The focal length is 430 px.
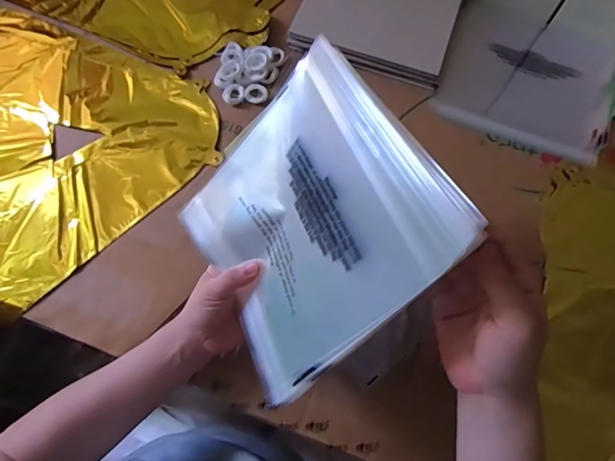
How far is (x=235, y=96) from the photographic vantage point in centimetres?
53.3

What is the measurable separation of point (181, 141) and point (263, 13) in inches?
8.40

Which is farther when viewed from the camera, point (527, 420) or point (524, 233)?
point (524, 233)

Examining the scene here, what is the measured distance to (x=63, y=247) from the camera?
0.479 m

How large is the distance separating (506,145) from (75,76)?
54.1 centimetres

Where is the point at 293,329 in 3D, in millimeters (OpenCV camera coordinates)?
(-11, 77, 335)

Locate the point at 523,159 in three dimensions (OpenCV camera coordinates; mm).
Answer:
(254, -83, 507)

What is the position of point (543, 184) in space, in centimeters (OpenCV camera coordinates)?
(27.1, -5.3, 49.6)

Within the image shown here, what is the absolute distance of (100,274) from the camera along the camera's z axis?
47.4 centimetres

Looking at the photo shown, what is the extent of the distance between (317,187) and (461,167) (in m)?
0.254

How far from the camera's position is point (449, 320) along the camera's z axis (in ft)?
1.013

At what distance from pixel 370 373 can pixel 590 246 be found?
283mm

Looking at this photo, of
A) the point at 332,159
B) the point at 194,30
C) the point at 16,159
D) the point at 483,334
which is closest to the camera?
the point at 483,334

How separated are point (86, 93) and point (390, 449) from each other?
537mm

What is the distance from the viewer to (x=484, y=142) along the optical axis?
1.700 ft

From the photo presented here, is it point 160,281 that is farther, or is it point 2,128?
point 2,128

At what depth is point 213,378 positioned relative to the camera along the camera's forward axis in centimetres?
44.4

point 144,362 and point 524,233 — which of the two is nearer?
point 144,362

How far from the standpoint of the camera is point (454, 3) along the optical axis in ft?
2.015

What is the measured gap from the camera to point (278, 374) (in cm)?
33.9

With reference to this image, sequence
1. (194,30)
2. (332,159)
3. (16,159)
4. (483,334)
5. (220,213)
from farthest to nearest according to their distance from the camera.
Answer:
(194,30), (16,159), (220,213), (332,159), (483,334)

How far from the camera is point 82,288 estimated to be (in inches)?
18.46

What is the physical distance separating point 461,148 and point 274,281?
11.77 inches
